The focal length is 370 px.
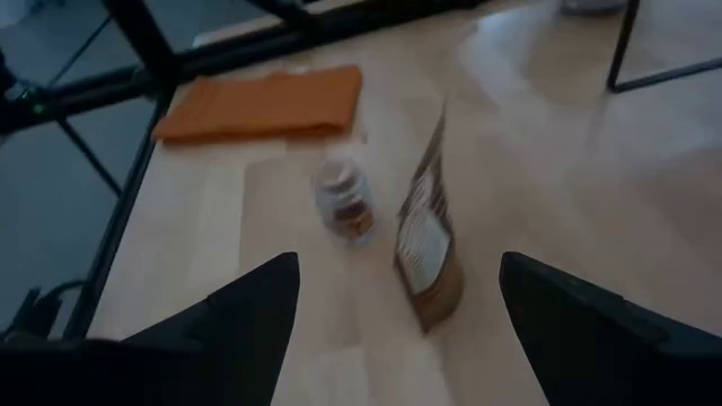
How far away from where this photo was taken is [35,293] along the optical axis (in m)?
0.264

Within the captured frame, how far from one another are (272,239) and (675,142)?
13.10 inches

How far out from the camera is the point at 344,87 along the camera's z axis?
1.385 feet

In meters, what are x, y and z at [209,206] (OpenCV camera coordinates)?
(-0.148, 0.002, 0.345)

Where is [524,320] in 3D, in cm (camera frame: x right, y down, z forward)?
(4.0, 2.9, 9.2)

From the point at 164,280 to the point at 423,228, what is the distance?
228 millimetres

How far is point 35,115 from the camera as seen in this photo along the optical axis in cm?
53.4

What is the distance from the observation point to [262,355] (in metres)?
0.079

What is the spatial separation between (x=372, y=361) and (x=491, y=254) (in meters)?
0.108

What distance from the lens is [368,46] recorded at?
509mm

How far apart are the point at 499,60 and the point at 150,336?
17.66 inches

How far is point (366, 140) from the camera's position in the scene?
1.205ft

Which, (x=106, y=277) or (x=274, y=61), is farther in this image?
(x=274, y=61)

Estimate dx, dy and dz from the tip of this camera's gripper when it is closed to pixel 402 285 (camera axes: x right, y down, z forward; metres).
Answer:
(0.015, 0.037, 0.141)

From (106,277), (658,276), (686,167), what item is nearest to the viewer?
(658,276)

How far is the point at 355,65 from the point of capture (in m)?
0.456

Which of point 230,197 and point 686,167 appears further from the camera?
point 230,197

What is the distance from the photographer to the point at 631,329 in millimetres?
61

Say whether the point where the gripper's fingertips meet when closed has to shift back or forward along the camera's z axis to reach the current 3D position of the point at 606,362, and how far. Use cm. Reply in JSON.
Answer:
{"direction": "back", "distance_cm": 4.4}

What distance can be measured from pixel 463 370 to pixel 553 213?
0.133 meters

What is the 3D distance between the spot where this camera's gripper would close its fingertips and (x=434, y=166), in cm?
8.4

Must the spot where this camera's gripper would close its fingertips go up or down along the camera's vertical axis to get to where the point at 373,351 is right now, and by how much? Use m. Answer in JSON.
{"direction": "down", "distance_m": 0.071}

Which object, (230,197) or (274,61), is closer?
(230,197)

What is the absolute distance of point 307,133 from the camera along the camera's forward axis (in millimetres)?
386

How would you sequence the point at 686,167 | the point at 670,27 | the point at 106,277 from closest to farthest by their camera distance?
the point at 686,167 → the point at 106,277 → the point at 670,27

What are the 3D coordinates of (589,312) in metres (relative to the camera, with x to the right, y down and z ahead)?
(0.043, 0.021, 0.069)

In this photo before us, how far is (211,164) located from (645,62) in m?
0.458
